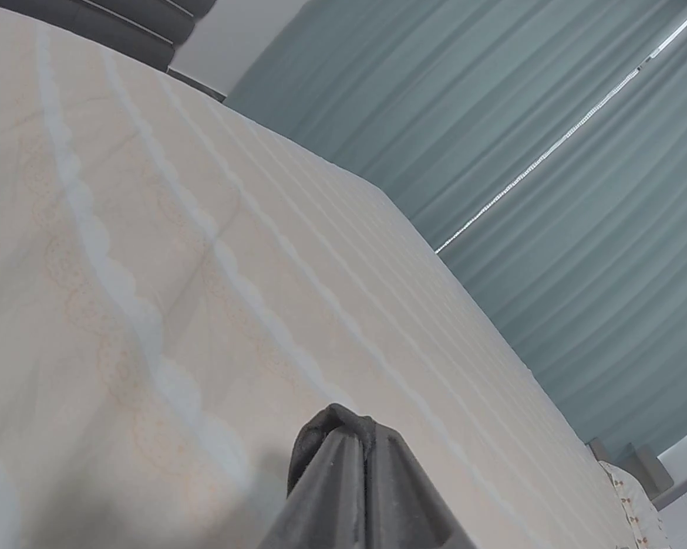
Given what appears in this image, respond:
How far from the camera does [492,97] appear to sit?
4.004 feet

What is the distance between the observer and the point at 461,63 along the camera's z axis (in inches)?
49.49

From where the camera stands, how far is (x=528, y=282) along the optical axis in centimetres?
124.2

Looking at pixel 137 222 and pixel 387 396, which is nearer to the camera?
pixel 137 222

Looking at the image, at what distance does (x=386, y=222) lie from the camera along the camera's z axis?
30.65 inches

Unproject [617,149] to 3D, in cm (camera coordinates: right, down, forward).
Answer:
(122.9, -57.7, 100.2)

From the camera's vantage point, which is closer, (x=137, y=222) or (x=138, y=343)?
(x=138, y=343)

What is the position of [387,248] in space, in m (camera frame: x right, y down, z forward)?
(0.080, -0.048, 0.557)

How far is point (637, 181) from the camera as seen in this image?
0.977 meters

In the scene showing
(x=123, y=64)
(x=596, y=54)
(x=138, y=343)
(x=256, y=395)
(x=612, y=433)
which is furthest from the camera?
(x=612, y=433)

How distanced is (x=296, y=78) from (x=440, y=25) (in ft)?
2.830

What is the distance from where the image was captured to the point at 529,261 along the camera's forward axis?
48.52 inches

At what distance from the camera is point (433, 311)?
19.58 inches

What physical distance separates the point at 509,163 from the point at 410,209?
519mm

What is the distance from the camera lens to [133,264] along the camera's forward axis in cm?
13.5

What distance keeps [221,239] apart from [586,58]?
1.778 meters

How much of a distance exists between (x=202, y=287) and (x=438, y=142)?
145.2 cm

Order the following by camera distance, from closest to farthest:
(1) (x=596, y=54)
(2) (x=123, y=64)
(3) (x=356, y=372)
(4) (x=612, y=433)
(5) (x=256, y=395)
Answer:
1. (5) (x=256, y=395)
2. (3) (x=356, y=372)
3. (2) (x=123, y=64)
4. (1) (x=596, y=54)
5. (4) (x=612, y=433)

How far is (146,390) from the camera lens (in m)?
0.102

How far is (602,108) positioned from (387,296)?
1.519 meters

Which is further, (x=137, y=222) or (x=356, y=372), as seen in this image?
(x=356, y=372)

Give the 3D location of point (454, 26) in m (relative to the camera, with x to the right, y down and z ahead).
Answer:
(0.547, -1.288, 1.238)

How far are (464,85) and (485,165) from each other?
16.53 inches
